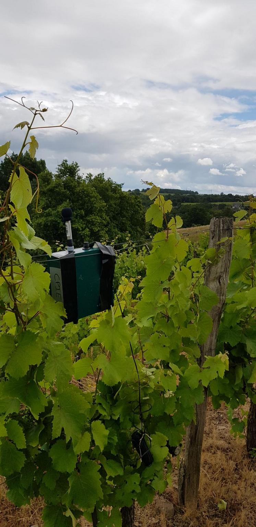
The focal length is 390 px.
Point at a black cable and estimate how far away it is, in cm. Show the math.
Location: (136, 370)
Edges: (116, 293), (142, 430)
Apparent span = √((142 - 116)² + (430 - 293)²) = 139 px
Physical span ≈ 47.3 cm
Distance from the camera = focal length × physical span / apparent span = 390 × 47.3 / 139 = 132.7 cm
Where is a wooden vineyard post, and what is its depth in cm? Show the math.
Location: (208, 348)
Edges: (187, 506), (225, 218)
Apparent span = √((225 - 187)² + (506 - 218)²) = 290 px
Physical span ≈ 131.9 cm
Distance from the camera = focal length × physical span / apparent span = 390 × 131.9 / 290 = 177.4 cm
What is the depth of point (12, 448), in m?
1.112
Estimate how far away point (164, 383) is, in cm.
132.1
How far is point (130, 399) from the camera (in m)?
1.334
